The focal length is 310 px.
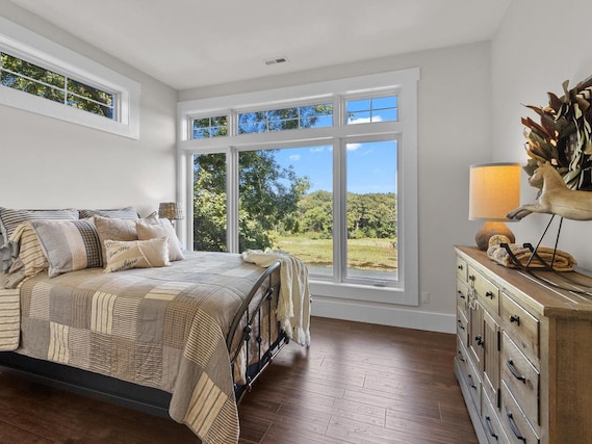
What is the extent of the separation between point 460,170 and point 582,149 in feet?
6.51

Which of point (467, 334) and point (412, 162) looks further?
point (412, 162)

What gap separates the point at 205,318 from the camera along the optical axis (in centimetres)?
149

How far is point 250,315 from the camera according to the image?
1.85 meters

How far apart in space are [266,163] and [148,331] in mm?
2755

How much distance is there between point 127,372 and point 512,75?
3336 mm

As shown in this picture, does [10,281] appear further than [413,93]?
No

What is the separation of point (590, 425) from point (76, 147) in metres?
3.74

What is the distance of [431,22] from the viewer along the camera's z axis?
275 centimetres

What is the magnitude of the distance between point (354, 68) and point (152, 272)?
2.96 m

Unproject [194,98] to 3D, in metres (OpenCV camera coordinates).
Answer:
(-1.39, -1.68, 4.12)

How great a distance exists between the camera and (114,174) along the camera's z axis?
10.7 feet

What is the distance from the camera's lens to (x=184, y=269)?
2.23 meters

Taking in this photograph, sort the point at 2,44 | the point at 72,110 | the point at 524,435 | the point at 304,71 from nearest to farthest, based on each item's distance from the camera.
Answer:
the point at 524,435, the point at 2,44, the point at 72,110, the point at 304,71

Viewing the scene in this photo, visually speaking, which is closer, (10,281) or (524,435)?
(524,435)

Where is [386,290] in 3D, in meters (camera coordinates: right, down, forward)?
(0.98, 0.74, 3.37)

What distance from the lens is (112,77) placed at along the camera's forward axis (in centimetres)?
322

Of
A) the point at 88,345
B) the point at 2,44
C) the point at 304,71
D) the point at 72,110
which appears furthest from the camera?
the point at 304,71

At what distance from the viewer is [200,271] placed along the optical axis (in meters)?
2.16

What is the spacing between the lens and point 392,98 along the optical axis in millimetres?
3445

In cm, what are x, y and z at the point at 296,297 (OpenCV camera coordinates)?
(0, 58, 234)

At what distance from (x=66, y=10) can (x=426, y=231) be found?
3842 millimetres

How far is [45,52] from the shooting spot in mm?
2601
